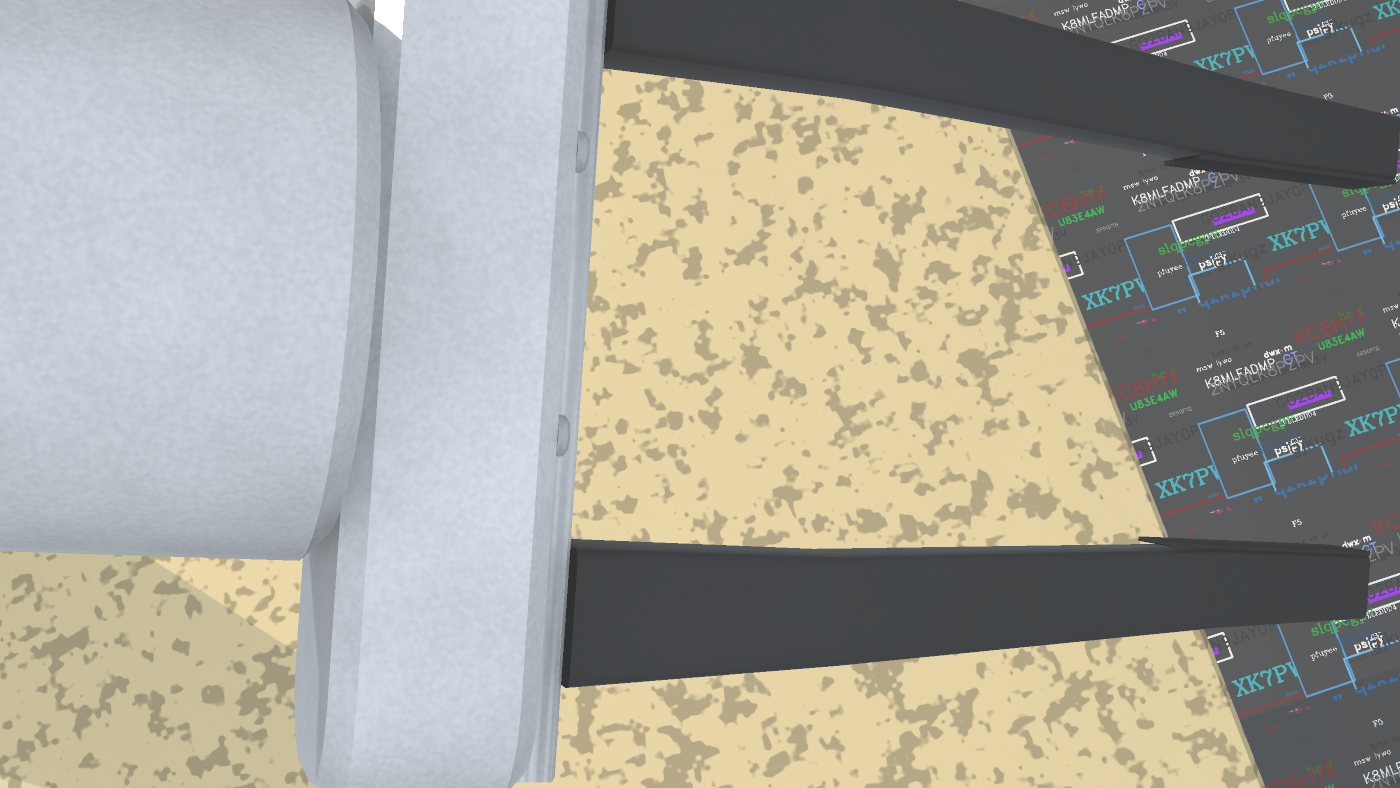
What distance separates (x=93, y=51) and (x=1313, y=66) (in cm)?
135.3

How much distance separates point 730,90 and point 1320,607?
29.8cm

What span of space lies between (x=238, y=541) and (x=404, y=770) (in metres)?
0.03

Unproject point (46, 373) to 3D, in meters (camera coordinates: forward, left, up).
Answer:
(0.172, 0.065, 0.002)

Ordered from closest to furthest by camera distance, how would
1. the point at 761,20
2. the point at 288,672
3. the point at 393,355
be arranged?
the point at 393,355, the point at 761,20, the point at 288,672

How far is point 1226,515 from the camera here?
130.6 cm

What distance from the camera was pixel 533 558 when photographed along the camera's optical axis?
0.20 meters

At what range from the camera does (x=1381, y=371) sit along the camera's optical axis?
133.2cm

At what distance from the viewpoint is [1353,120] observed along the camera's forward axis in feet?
0.84

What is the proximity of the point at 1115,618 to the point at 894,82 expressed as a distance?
0.267ft

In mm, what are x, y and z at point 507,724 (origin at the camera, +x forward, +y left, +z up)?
(201, 22, -38)

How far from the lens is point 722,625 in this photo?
8.77 inches

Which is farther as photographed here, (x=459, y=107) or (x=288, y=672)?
(x=288, y=672)

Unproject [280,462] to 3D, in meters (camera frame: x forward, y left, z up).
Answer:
(0.184, 0.045, -0.007)

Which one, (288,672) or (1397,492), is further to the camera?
(1397,492)

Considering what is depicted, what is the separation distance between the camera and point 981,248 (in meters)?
0.50

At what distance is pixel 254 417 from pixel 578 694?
305mm

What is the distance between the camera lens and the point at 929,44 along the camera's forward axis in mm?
231

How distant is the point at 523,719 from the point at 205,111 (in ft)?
0.26

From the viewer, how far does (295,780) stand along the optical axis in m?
0.47

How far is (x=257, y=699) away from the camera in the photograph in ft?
1.55

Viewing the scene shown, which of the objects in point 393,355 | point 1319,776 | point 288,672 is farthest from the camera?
point 1319,776
